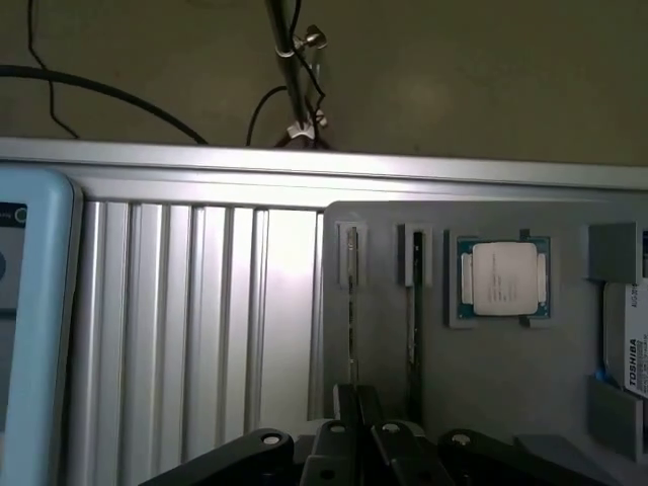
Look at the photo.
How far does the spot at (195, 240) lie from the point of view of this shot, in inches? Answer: 10 inches
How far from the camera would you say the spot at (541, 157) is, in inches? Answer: 44 inches
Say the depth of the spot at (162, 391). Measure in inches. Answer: 10 inches
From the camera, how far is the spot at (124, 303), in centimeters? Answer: 25 centimeters
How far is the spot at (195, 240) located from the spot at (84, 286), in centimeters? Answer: 7 centimeters
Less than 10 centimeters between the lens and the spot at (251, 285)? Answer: Nope
